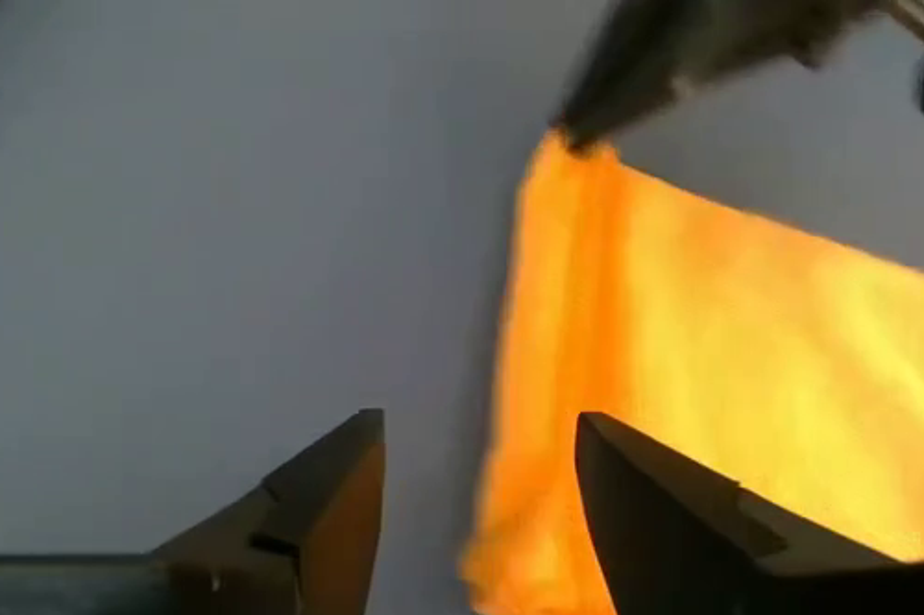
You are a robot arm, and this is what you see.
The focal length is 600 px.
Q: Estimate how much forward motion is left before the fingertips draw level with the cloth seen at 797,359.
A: around 0.092 meters
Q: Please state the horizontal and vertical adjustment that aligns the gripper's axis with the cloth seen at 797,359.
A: right: 0.119 meters; down: 0.023 meters
